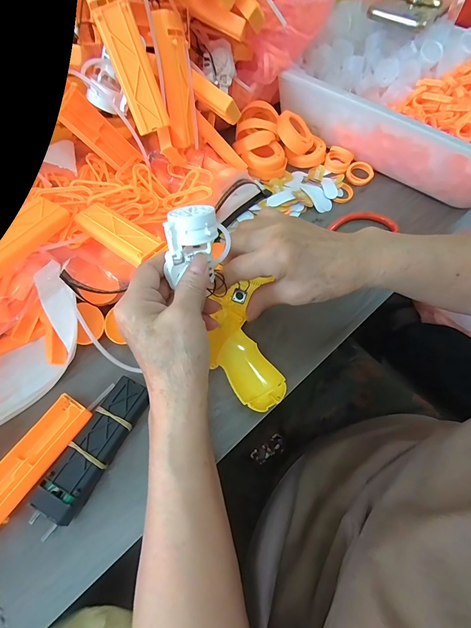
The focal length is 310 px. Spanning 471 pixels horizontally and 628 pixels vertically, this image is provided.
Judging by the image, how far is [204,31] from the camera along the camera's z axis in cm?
36.8

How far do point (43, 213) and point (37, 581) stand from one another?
0.938ft

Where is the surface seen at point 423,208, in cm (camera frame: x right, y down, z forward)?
(25.1, -14.1, 42.2)

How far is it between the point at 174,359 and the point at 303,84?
39.3 cm

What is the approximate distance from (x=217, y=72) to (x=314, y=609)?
20.87 inches

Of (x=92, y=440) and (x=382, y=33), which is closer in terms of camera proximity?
(x=92, y=440)

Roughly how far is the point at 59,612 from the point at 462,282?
0.378 metres

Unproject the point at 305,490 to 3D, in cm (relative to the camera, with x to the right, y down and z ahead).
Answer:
(6.5, 16.6, 28.8)

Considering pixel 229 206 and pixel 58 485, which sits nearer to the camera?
pixel 58 485

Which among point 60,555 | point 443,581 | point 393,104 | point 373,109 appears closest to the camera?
point 443,581

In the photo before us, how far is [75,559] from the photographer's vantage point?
0.219 metres

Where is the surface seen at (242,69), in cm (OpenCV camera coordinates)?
(0.9, -31.8, 40.8)

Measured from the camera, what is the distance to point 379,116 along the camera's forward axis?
37.0cm

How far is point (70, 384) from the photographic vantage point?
0.279m

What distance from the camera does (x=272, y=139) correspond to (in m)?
0.411

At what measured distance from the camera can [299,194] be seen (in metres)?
0.407

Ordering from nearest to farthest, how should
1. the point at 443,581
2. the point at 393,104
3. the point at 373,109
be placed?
the point at 443,581
the point at 373,109
the point at 393,104

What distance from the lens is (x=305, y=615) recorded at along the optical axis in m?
0.219

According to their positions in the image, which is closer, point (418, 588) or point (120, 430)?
point (418, 588)

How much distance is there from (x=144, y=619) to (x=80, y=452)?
113 mm

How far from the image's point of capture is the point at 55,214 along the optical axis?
0.927 ft

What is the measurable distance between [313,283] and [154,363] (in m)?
0.129

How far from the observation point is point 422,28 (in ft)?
1.300
